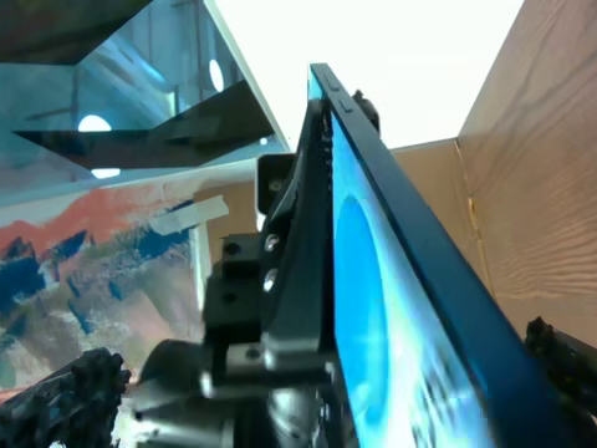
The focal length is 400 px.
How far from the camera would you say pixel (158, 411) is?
205 millimeters.
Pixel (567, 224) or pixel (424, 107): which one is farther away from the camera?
Pixel (424, 107).
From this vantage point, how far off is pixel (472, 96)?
691 millimeters.
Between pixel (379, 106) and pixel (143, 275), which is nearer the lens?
Pixel (379, 106).
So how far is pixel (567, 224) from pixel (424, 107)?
338 millimeters.
